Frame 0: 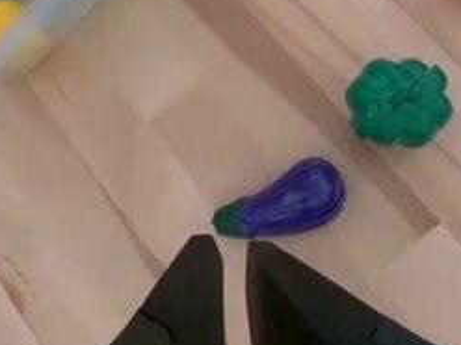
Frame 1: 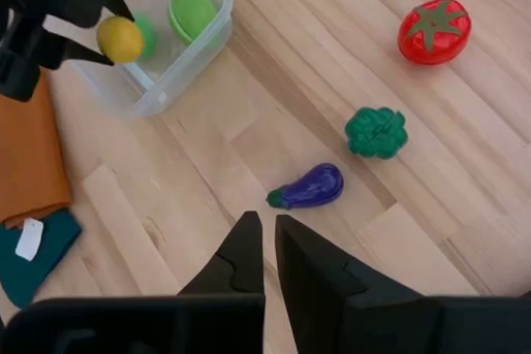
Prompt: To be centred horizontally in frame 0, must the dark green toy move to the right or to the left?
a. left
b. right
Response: a.

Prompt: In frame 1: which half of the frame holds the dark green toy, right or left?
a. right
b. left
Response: a.

